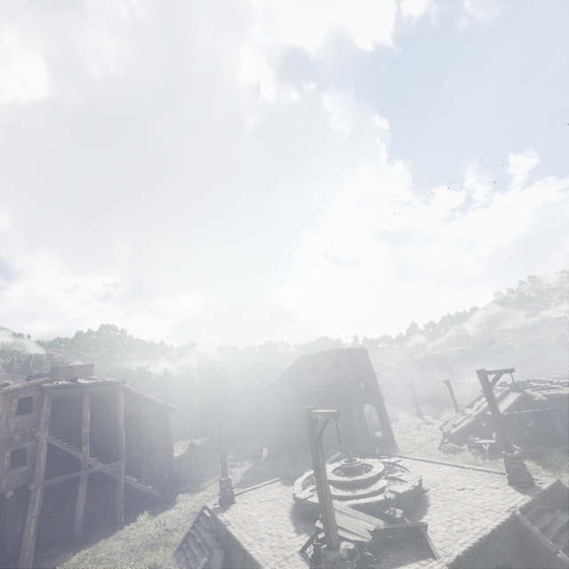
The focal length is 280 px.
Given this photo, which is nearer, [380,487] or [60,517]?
[380,487]

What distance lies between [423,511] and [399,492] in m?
1.14

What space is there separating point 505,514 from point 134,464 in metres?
24.2

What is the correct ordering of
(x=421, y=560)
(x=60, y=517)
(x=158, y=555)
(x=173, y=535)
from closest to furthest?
(x=421, y=560)
(x=158, y=555)
(x=173, y=535)
(x=60, y=517)

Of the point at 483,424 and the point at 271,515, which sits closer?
the point at 271,515

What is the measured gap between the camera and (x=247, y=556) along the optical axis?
10.4m

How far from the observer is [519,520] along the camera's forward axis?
32.5ft

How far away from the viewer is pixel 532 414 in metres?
22.1

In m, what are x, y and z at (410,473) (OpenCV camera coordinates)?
(6.05, 9.08, 13.67)

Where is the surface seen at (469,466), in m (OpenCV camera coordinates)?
(9.71, 9.52, 14.90)

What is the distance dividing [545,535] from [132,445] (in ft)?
83.2

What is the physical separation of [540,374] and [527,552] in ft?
211

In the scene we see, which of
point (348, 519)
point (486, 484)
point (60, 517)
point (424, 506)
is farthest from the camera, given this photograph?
point (60, 517)

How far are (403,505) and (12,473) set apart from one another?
67.6 feet

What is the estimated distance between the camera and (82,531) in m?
17.3

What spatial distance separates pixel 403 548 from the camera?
9.34 metres

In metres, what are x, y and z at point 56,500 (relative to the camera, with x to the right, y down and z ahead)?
(-14.82, 14.01, 18.48)

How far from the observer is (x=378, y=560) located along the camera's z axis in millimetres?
8883

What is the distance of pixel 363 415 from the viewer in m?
28.6

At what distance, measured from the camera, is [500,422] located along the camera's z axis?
12953mm

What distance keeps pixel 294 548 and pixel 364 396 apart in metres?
20.6

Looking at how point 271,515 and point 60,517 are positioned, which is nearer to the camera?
point 271,515

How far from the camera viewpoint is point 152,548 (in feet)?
49.8
